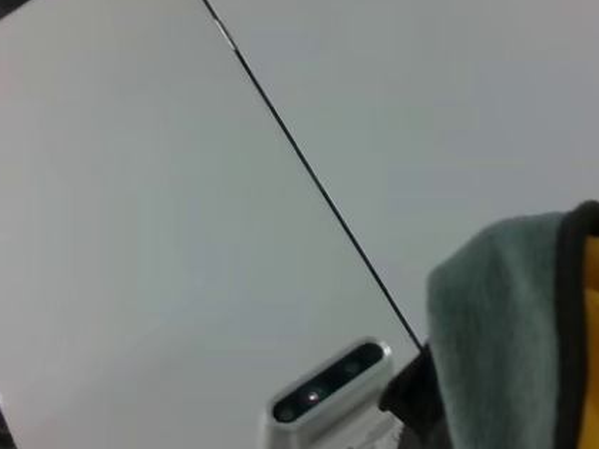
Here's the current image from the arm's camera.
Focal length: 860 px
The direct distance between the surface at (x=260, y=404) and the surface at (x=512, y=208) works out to 29.2 cm.
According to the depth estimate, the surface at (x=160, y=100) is 89.8 cm from the camera.
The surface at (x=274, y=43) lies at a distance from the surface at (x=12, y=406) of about 44.7 cm.
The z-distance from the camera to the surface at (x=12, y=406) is 85.3 cm.
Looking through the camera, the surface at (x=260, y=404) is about 79.4 cm away.
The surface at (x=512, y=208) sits 78.3 cm from the camera.
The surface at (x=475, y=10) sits 83.9 cm from the camera.
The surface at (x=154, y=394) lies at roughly 82.1 cm from the camera.
